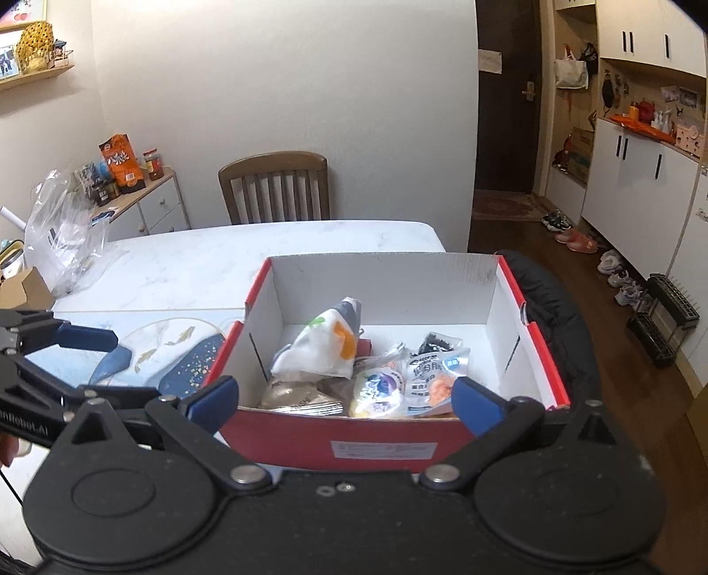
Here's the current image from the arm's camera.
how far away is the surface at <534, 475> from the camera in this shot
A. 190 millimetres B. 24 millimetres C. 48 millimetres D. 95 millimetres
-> C. 48 millimetres
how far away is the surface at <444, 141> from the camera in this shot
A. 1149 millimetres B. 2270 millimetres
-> A. 1149 millimetres
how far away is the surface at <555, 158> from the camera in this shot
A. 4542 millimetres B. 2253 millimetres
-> B. 2253 millimetres
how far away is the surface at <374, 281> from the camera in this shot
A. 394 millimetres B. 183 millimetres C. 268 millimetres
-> A. 394 millimetres
